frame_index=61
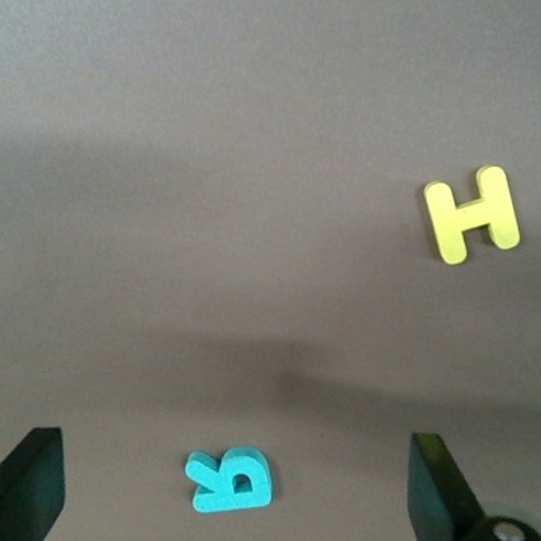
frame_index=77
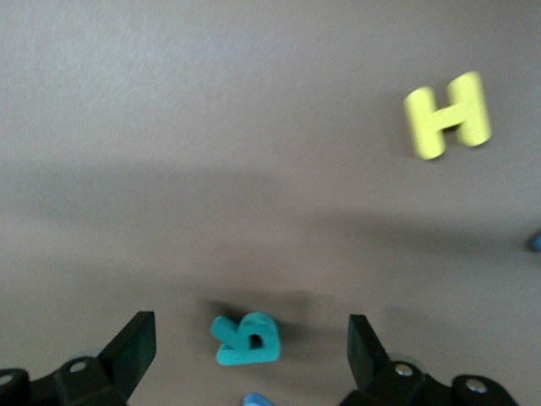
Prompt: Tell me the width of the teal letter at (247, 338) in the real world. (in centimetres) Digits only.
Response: 3.2

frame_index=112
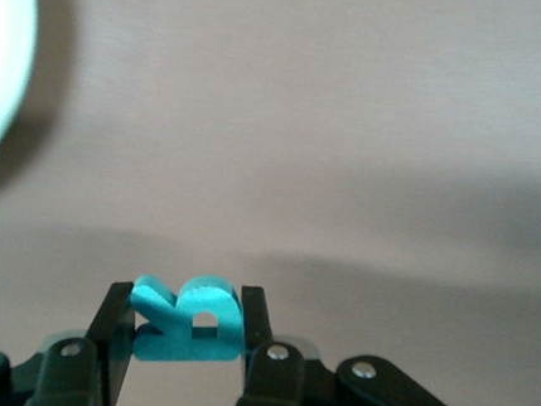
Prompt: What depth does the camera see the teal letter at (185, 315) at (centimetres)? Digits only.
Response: 14.5

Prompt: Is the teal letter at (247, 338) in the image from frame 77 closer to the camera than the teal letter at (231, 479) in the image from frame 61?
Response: Yep

